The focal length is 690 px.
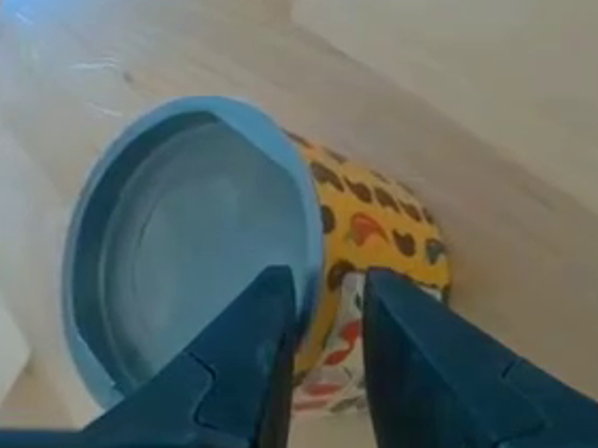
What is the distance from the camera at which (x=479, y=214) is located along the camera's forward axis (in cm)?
15.8

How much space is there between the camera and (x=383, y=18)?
18.0 cm

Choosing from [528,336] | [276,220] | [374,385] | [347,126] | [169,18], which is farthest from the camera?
[169,18]

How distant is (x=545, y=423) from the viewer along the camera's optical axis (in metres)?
0.063

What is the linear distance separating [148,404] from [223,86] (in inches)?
6.18

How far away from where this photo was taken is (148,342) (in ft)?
0.453

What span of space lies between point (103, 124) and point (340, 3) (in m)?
0.098

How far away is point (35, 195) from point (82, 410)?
84 mm

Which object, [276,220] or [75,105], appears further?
[75,105]

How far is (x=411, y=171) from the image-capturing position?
0.554ft

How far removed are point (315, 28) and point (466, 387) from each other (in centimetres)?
14.2

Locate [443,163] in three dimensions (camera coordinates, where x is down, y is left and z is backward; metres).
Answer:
(-0.015, -0.034, -0.164)

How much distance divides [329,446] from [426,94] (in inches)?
3.47

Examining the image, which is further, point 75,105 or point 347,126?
point 75,105

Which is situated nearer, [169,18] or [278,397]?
[278,397]

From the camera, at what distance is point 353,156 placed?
179 millimetres

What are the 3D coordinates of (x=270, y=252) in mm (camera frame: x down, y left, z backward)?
(5, 5, -127)

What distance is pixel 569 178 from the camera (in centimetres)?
14.8

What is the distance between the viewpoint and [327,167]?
0.410ft

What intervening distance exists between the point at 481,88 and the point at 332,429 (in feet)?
0.290

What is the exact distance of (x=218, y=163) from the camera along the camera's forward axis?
133 millimetres

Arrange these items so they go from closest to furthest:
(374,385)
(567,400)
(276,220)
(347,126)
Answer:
(567,400) → (374,385) → (276,220) → (347,126)

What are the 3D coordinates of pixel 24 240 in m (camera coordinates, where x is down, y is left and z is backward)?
(0.006, 0.103, -0.255)
